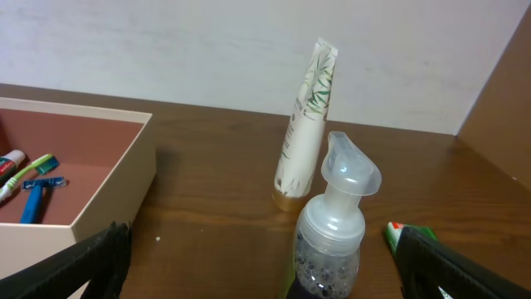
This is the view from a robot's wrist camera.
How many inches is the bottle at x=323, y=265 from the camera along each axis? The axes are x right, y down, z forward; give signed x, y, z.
(1.5, 2.9, 6.6)
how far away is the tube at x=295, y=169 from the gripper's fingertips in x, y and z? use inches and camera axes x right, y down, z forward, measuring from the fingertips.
(1.5, -0.4, 8.9)
